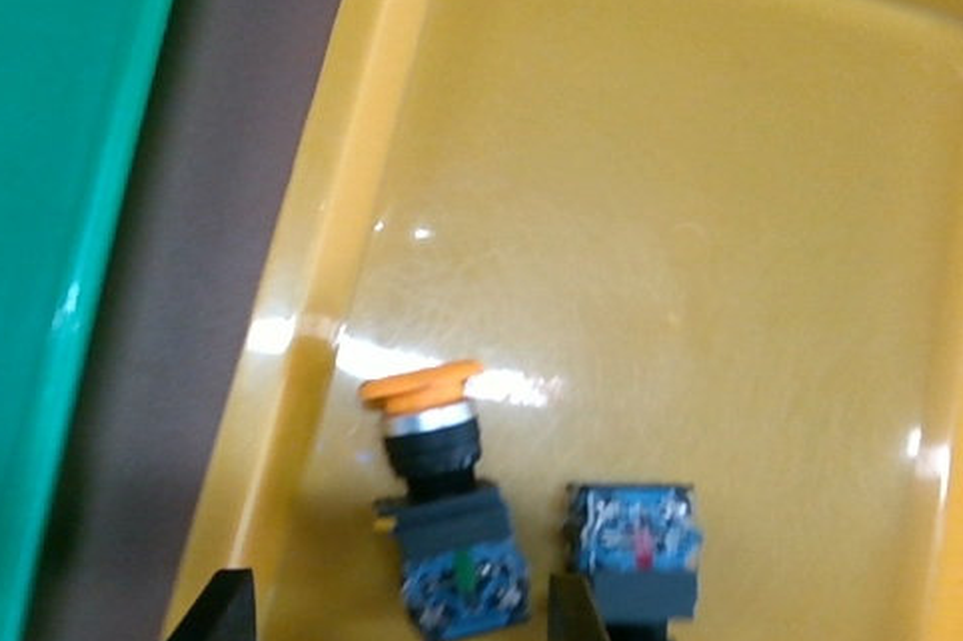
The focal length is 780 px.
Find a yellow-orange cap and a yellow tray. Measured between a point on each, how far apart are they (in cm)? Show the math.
Yellow-orange cap: pixel (426, 388), depth ≈ 23.0 cm
Yellow tray: pixel (698, 138), depth ≈ 27.4 cm
Difference in the image plane ≈ 12.8 cm
Depth difference = 27.4 − 23.0 = 4.4 cm
Total distance = √(difference in the image plane² + depth difference²) = √(12.8² + 4.4²) = 13.5 cm
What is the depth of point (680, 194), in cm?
27.1
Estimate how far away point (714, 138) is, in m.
0.28
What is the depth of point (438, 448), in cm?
22.6
